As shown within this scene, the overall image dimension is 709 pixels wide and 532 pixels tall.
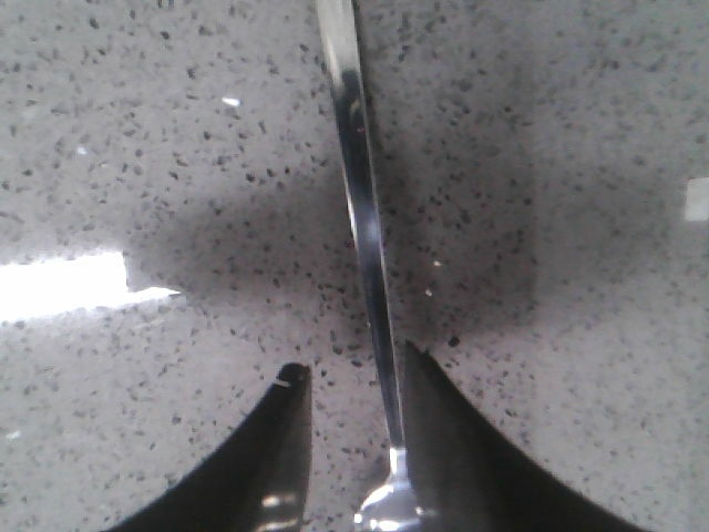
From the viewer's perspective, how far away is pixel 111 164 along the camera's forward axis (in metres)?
0.137

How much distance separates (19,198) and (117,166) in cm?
2.5

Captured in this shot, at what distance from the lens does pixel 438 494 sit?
0.086 metres

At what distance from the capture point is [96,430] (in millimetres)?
153

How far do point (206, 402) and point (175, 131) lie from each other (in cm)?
7.5

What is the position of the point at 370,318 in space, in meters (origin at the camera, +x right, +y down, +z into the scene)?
(0.006, 0.019, 0.156)

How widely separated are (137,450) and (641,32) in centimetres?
17.9

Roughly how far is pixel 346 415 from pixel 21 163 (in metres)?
0.109

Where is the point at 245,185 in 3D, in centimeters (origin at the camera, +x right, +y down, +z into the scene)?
(-2.8, -1.8, 14.2)

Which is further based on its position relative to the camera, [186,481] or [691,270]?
[691,270]

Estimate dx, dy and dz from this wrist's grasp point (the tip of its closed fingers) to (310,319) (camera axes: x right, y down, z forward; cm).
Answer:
(-1.4, -1.3, 3.7)

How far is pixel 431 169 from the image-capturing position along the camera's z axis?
0.147 metres

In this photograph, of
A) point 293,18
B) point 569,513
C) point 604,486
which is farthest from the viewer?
point 604,486

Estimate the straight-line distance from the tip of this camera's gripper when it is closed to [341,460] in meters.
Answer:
0.058

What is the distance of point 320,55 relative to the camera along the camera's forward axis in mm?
137

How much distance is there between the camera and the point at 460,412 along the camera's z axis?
0.293 ft

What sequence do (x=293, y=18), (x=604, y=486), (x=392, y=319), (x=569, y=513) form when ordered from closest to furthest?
(x=569, y=513)
(x=293, y=18)
(x=392, y=319)
(x=604, y=486)

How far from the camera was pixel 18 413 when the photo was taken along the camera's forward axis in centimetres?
15.0

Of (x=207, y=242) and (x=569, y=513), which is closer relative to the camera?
(x=569, y=513)

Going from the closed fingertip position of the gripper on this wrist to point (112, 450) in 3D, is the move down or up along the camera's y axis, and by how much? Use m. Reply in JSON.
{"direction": "down", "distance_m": 0.024}

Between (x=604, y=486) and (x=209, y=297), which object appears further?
(x=604, y=486)

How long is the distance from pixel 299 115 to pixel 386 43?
2.8 centimetres

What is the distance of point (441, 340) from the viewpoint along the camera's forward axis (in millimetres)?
160

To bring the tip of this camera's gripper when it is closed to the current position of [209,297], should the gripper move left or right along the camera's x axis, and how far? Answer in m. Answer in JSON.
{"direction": "left", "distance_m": 0.041}

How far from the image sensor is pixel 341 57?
13.7 centimetres

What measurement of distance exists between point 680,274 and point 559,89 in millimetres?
68

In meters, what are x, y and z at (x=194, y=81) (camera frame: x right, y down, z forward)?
(-0.039, -0.042, 0.135)
